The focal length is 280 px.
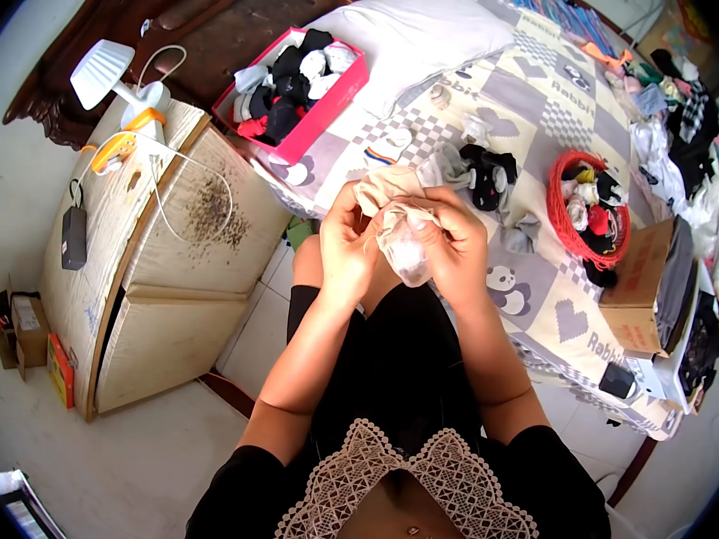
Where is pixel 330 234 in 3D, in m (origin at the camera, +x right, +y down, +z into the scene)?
(-0.027, -0.033, 0.256)

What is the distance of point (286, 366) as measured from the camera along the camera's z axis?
32.4cm

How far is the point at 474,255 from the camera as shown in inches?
9.20

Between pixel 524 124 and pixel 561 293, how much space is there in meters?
0.460

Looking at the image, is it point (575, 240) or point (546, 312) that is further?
point (546, 312)

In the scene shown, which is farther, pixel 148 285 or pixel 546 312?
pixel 546 312

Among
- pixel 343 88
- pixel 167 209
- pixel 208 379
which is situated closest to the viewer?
pixel 167 209

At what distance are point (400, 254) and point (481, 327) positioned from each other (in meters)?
0.116

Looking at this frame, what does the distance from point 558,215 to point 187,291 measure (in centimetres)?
88.2

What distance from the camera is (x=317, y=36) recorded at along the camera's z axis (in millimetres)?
461

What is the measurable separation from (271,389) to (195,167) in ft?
1.347

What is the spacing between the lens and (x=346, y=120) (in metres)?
0.587

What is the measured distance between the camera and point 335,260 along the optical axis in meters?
0.258

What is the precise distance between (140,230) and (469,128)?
72.1cm

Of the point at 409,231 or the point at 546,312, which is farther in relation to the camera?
the point at 546,312

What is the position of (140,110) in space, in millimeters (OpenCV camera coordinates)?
(-434, -315, 348)

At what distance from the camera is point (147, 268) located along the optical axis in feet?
1.398

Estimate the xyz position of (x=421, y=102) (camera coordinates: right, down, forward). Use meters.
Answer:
(0.160, -0.422, 0.599)

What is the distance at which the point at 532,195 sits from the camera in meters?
0.554

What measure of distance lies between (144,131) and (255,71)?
270 millimetres

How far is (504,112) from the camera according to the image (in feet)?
1.953

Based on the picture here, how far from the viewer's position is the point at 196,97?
0.516m

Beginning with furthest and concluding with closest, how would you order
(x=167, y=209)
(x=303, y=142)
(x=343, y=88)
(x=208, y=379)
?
(x=208, y=379)
(x=303, y=142)
(x=343, y=88)
(x=167, y=209)
